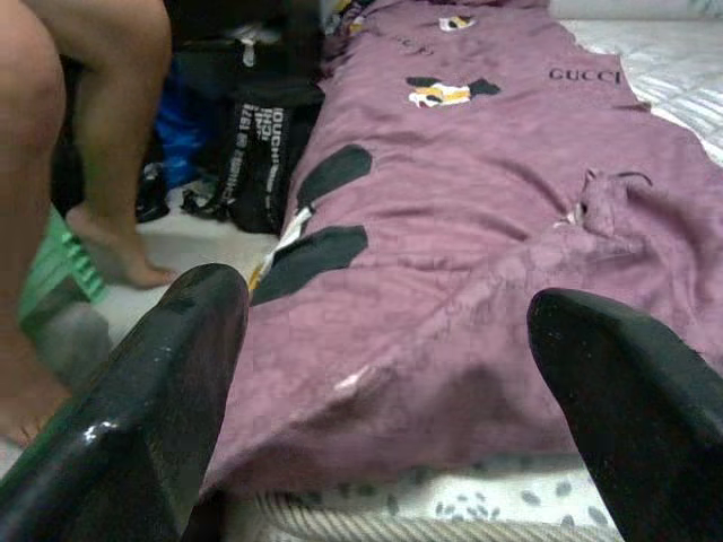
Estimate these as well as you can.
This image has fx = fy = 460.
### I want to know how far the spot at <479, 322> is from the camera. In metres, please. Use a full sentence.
The spot at <479, 322> has a depth from the camera of 0.191 m.

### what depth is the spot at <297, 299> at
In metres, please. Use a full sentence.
The z-distance from the camera to the spot at <297, 299> is 0.279 m.

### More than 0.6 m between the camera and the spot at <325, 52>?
Yes.

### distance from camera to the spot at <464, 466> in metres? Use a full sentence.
In camera coordinates, the spot at <464, 466> has a depth of 0.202 m.

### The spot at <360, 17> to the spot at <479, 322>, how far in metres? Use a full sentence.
In the real scene, the spot at <360, 17> and the spot at <479, 322> are separated by 1.183 m, point to point.

